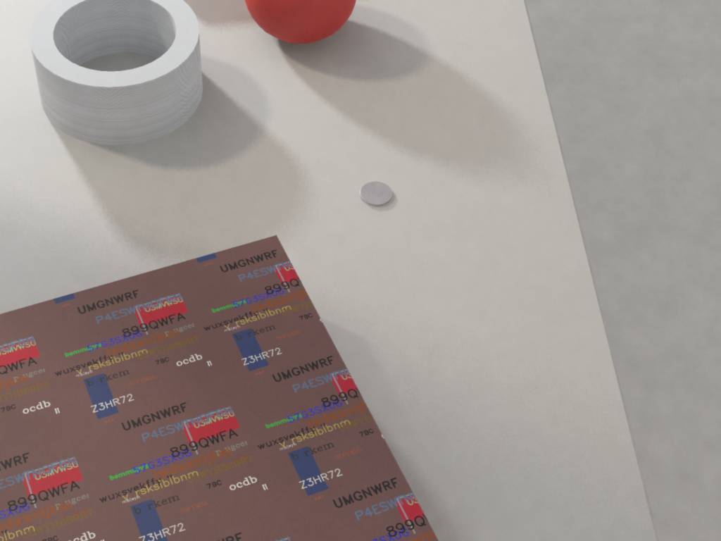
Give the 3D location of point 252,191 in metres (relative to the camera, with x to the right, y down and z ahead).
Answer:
(-0.066, -0.048, 0.800)

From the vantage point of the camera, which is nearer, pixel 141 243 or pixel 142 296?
pixel 142 296

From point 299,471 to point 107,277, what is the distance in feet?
0.67

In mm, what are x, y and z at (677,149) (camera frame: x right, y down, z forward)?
(496, -189, 2058)

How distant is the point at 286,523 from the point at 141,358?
11.7cm

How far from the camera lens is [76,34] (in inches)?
33.51

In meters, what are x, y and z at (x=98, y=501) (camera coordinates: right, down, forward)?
(-0.118, 0.104, 0.593)

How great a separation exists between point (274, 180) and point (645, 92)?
145.2 cm

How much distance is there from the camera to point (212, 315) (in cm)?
66.6

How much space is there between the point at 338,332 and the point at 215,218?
11.2 centimetres

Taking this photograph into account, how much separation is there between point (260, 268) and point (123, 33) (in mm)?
259

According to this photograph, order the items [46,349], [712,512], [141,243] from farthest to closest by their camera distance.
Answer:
[712,512] → [141,243] → [46,349]

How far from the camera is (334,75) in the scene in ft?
2.87

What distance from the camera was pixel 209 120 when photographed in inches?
33.09

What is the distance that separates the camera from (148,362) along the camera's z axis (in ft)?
2.12

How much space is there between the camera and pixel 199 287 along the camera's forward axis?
2.226 feet

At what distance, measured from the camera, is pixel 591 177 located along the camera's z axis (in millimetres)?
2008

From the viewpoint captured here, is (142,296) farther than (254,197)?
No

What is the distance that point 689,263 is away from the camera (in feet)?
6.23

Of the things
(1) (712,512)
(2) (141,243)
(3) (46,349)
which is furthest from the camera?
(1) (712,512)

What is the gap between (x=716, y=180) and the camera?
2016 mm

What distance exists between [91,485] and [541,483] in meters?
0.23

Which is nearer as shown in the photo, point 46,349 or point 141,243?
point 46,349
